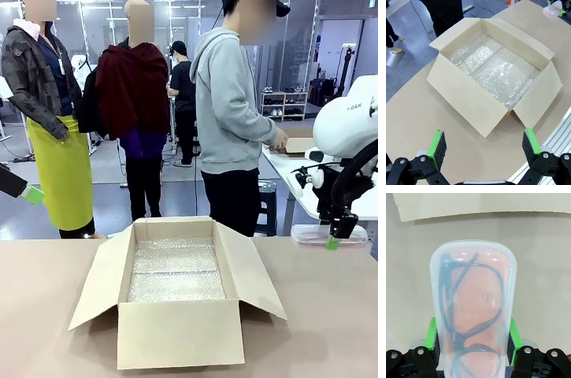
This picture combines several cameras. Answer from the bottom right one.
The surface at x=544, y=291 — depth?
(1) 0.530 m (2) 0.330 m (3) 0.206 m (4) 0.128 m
(2) 0.330 m
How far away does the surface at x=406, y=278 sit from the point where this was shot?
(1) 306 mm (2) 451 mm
(1) 306 mm
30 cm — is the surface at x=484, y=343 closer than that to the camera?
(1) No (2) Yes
(2) Yes
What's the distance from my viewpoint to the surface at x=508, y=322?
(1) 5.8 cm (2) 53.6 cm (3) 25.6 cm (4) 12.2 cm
(4) 12.2 cm
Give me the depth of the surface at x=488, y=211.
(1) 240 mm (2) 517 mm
(1) 240 mm
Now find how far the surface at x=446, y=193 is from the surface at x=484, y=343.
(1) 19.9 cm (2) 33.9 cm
(1) 19.9 cm
